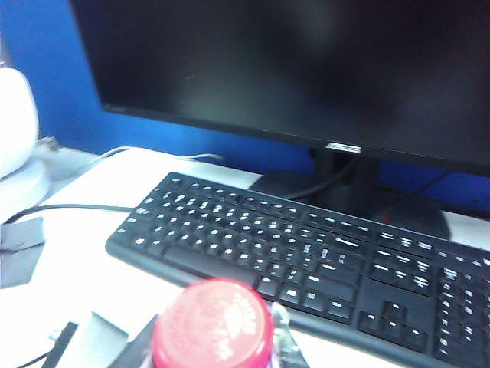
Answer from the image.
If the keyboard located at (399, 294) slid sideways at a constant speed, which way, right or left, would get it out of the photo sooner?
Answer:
Right.
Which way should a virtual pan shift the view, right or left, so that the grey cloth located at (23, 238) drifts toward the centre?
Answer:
Left.
